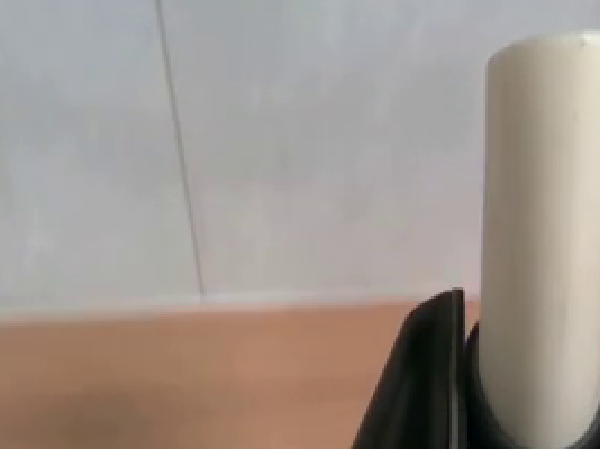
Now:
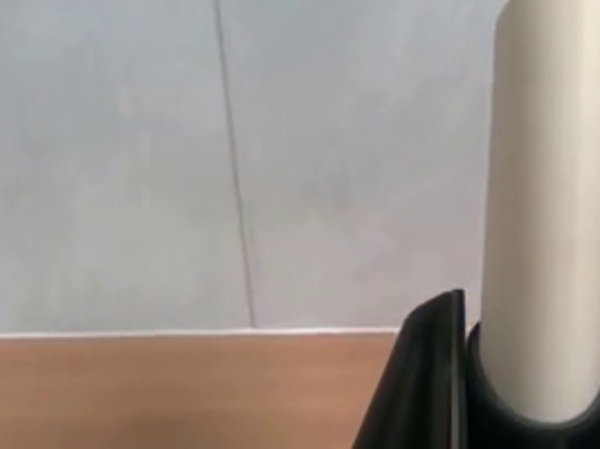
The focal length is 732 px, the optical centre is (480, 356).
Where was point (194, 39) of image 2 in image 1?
[135, 27]
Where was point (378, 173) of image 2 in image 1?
[316, 151]
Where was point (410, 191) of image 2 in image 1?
[347, 167]
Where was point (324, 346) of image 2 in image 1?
[272, 318]
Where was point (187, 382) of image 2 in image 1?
[142, 357]
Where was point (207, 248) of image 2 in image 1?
[154, 227]
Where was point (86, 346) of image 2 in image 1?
[39, 327]
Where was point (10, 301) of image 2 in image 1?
out of view
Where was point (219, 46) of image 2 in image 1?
[159, 33]
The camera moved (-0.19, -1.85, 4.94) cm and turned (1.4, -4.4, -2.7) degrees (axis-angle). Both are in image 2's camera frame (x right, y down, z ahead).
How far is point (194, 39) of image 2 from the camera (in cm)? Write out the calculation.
In image 1: (135, 27)
Lens distortion: too large to triangulate
Depth ≈ 48.8 cm
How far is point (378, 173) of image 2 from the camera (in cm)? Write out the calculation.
In image 1: (316, 151)
Lens distortion: small
Corrected for the turn = (316, 151) rotated by (-1.4, 4.4, 2.7) degrees = (384, 167)
Disparity in x = 384 - 378 = 6 px, too small to triangulate
Depth ≈ 58.6 cm
